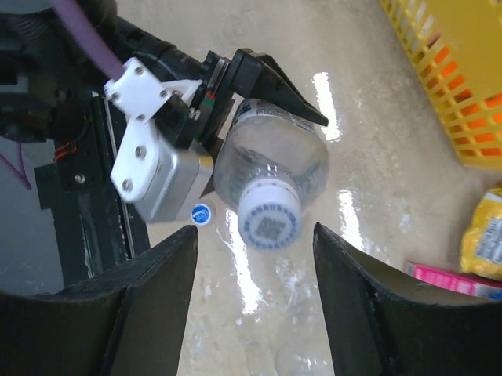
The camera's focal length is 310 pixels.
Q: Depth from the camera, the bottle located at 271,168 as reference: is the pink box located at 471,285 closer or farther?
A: farther
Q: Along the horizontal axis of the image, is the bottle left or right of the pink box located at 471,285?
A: left
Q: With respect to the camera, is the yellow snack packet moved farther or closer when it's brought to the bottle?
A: closer
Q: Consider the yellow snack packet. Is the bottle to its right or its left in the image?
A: left
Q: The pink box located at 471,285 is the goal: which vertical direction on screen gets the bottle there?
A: down
